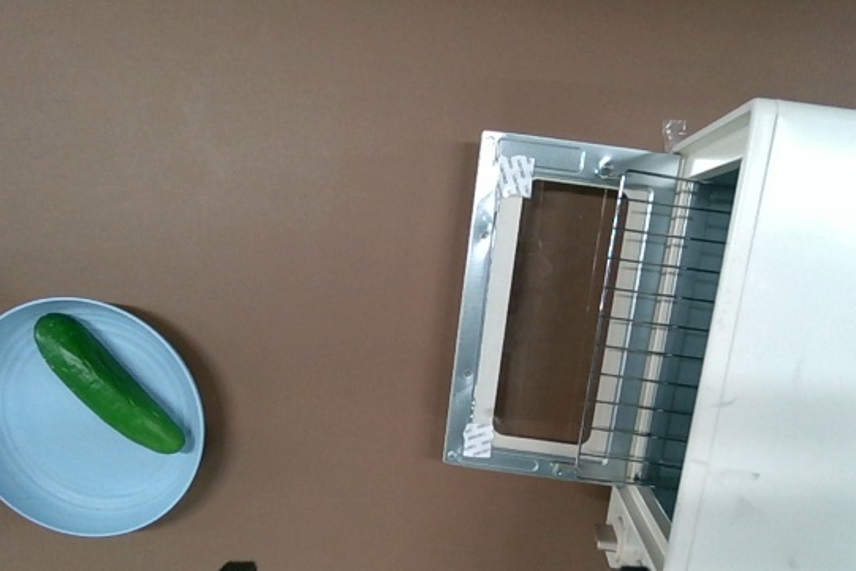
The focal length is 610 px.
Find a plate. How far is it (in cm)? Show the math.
Pixel: (54, 462)
Endpoints: (89, 301), (89, 535)
Size in pixels = 535 − 301 = 234 px
Actual size ≈ 22.2 cm
Depth = focal length × actual size ÷ size in pixels = 610 × 22.2 ÷ 234 = 57.9 cm
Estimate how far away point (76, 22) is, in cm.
51.0
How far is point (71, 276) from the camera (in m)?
0.548
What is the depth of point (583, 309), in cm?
56.3
